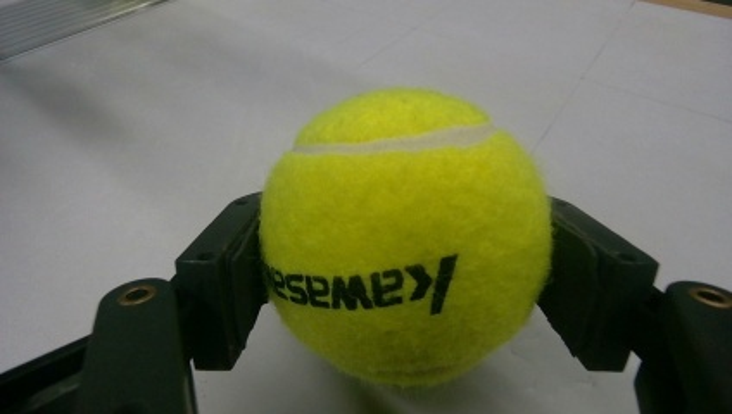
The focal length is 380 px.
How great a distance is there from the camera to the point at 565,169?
17.5 centimetres

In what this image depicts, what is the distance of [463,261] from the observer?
52mm

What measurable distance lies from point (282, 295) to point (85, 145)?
7.29 inches

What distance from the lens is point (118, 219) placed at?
156 millimetres

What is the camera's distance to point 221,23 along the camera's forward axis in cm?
28.2

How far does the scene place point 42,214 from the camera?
15.8cm

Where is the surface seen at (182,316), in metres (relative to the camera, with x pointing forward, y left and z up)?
(0.060, 0.030, -0.018)

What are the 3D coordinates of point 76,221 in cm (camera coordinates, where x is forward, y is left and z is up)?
(15.5, 12.0, -0.6)

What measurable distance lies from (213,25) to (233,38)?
32 millimetres

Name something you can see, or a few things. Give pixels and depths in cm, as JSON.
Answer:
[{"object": "tennis ball", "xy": [403, 233], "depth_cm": 5.1}]

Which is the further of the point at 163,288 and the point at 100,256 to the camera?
the point at 100,256

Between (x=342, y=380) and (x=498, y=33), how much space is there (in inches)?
10.05

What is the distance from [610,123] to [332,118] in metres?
0.194

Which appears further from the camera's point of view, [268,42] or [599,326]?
[268,42]

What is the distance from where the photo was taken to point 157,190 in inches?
6.58

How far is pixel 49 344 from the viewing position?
0.121 metres

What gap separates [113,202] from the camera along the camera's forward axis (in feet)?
0.533

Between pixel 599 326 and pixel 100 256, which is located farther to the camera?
pixel 100 256
